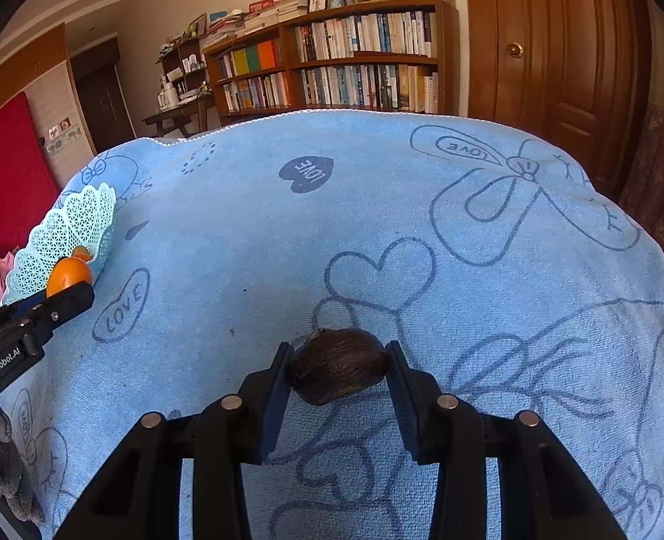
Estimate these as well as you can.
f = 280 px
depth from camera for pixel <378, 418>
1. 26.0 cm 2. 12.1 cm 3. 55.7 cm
2
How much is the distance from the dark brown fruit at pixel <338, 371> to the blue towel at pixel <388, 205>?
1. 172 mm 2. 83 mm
1
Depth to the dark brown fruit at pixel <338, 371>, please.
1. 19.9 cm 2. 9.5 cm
2
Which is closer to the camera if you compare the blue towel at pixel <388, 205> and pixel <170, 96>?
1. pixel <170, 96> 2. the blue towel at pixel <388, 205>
2
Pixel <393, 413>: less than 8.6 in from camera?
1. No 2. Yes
2
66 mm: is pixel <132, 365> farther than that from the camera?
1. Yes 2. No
1
